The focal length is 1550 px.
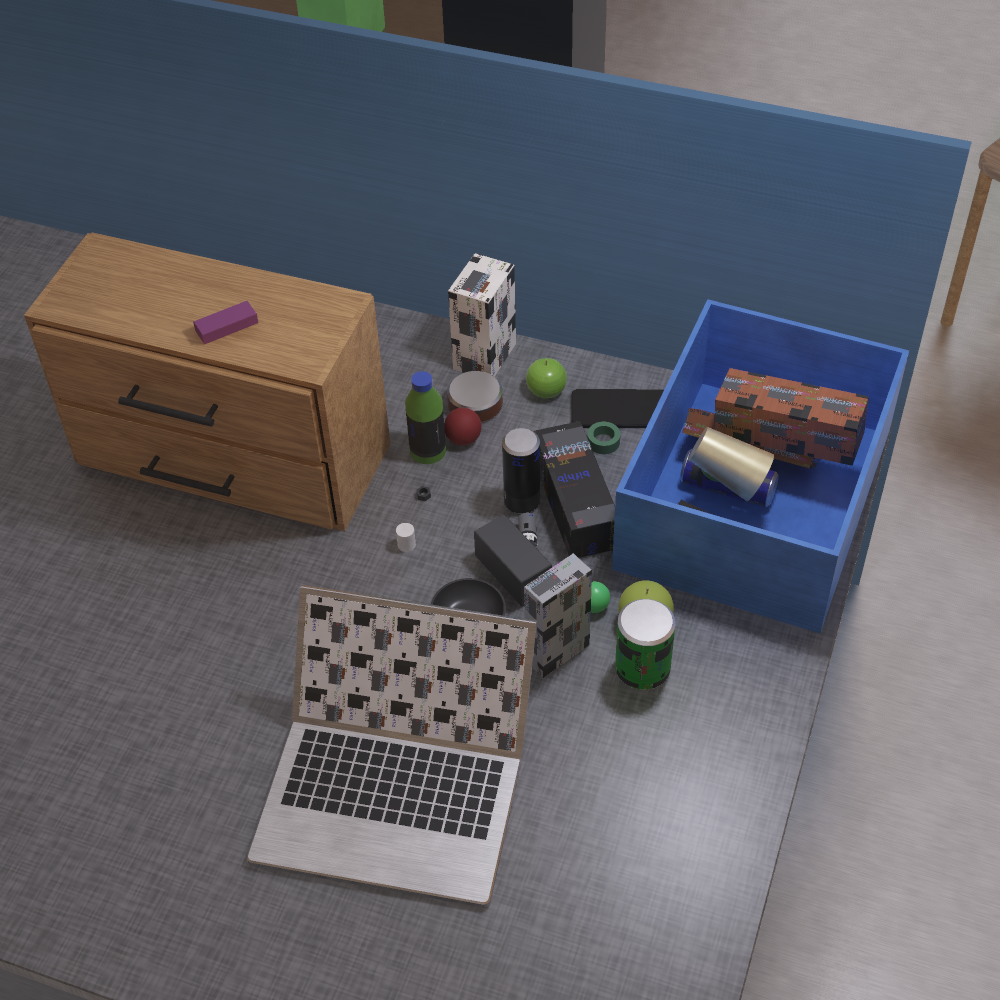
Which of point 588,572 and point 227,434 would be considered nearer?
point 588,572

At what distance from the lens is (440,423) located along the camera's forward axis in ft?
7.453

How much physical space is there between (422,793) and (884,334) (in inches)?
45.91

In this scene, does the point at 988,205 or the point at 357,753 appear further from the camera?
the point at 988,205

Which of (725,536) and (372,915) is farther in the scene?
(725,536)

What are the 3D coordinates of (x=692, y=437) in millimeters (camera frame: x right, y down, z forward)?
(290, -94, 2340)

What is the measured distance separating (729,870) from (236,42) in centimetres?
158.0

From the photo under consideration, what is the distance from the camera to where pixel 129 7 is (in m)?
2.617

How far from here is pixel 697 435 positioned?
2.250 m

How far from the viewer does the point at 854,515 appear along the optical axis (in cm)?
207.2

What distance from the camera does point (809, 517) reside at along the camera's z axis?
223.4 cm

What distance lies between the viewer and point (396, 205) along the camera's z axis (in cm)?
274.4

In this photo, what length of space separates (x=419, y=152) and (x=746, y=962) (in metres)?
1.462

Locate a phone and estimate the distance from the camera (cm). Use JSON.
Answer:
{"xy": [614, 406], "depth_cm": 237.8}

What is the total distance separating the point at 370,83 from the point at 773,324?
80.5cm

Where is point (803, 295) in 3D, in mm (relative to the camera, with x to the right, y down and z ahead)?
(505, -340, 2579)

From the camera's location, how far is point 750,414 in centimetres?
217.3

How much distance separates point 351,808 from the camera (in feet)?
6.354

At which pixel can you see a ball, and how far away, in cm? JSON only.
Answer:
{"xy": [462, 426], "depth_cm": 230.2}
